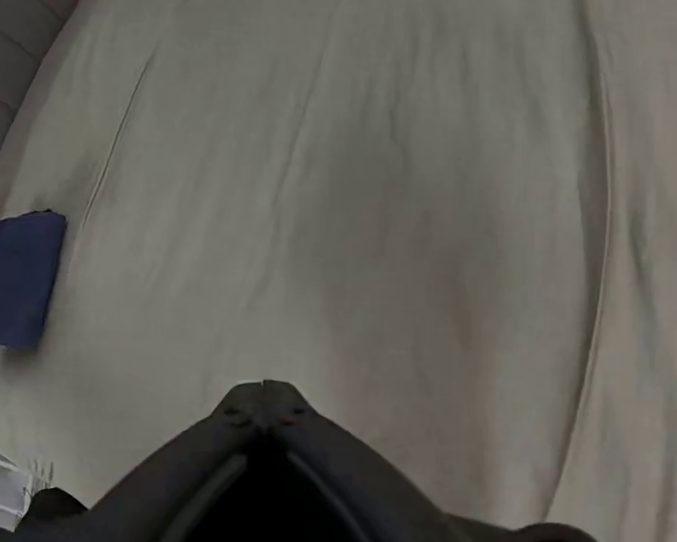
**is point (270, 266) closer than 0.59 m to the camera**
Yes.

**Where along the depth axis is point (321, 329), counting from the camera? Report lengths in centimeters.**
25.8 cm.

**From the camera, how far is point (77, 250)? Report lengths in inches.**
15.9 in.

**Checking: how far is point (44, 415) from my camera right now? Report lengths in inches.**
13.9 in.

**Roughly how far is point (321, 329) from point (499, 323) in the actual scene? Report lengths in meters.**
0.105 m.

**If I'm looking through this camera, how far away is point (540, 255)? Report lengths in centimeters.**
21.6 cm.

